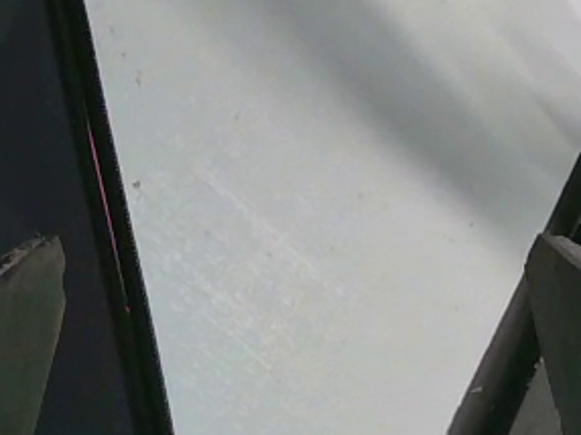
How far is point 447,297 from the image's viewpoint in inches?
20.44

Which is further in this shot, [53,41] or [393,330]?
[393,330]

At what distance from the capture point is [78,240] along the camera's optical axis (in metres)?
0.305

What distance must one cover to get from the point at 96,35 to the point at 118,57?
0.017 metres

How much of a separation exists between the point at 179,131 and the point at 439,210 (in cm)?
18.8

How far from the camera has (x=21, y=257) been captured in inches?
5.30

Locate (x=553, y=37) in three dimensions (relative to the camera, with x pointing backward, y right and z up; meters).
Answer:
(-0.610, 0.206, 0.141)

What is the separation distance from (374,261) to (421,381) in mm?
80

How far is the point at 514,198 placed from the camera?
0.564 m

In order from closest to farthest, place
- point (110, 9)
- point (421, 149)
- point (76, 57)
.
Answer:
point (76, 57) < point (110, 9) < point (421, 149)

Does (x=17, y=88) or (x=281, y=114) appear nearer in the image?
(x=17, y=88)

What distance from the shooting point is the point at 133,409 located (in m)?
0.297

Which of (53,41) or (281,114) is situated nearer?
(53,41)

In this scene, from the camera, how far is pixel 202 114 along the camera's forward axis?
1.464ft

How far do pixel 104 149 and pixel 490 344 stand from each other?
33.2cm

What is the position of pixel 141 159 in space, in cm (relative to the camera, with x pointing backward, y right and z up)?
(-42.4, -8.0, 3.1)

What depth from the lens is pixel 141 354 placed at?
293 mm

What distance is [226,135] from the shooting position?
45.2cm

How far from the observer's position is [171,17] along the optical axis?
44.4cm

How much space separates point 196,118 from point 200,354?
5.06 inches

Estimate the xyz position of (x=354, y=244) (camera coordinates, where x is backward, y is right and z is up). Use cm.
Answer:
(-48.7, 3.9, -1.6)

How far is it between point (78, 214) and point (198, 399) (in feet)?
0.516

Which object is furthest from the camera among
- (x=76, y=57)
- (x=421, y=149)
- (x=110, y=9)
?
(x=421, y=149)
